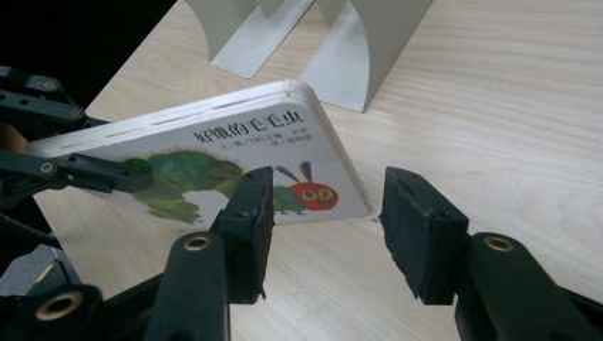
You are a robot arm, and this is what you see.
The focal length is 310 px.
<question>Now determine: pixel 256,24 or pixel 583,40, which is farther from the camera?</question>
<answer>Pixel 256,24</answer>
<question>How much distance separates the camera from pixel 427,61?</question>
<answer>252 millimeters</answer>
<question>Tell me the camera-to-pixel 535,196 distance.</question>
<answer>180 millimeters</answer>
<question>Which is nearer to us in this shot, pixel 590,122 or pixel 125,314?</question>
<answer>Pixel 125,314</answer>
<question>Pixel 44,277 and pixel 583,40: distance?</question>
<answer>1780 millimeters</answer>
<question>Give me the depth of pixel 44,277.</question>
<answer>1312 millimeters</answer>
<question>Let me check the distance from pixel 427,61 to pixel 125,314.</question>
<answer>264 millimeters</answer>
